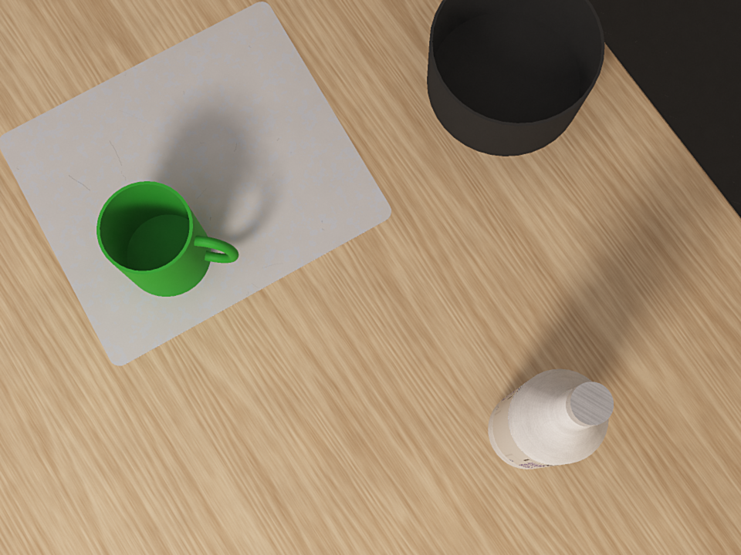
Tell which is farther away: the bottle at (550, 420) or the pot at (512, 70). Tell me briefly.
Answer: Probably the pot.
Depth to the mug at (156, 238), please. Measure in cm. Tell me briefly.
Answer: About 102.1 cm.
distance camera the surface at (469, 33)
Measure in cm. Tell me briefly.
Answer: Around 106.9 cm.
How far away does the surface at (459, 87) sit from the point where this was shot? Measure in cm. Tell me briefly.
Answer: Roughly 105.6 cm.
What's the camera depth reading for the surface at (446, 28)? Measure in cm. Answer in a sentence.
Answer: I'd say 104.5 cm.
